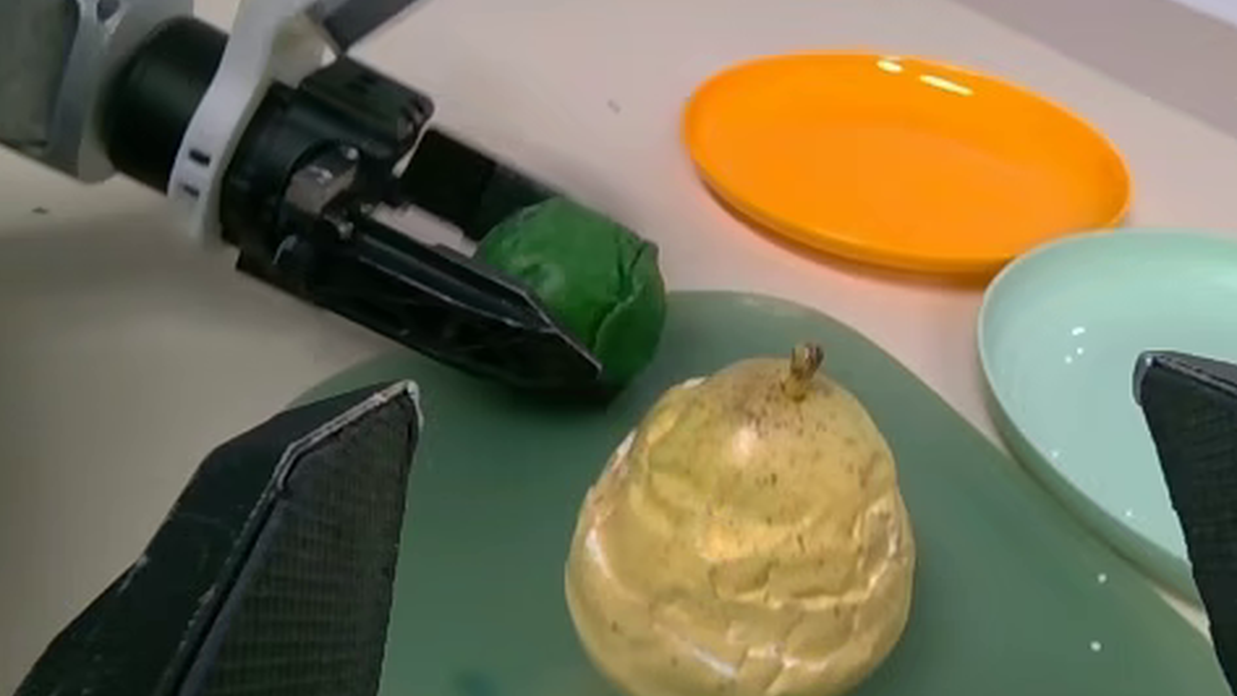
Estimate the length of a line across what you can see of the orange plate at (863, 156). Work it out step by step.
Physical span: about 19.6 cm
Endpoints: (686, 125), (1129, 203)
Span in pixels = sqrt((1129 - 686)^2 + (203 - 125)^2) = 450 px
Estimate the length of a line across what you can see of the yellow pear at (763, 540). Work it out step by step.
Physical span: about 7.0 cm
Endpoints: (574, 617), (897, 487)
Span in pixels = sqrt((897 - 574)^2 + (617 - 487)^2) = 348 px
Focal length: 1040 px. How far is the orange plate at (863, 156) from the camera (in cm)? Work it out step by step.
Distance = focal length * physical span / span in pixels = 1040 * 19.6 / 450 = 45.3 cm
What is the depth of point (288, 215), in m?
0.262
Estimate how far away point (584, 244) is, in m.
0.289
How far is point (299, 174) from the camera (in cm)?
26.4
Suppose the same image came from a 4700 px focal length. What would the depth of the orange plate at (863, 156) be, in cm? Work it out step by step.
Distance = focal length * physical span / span in pixels = 4700 * 19.6 / 450 = 204.7 cm
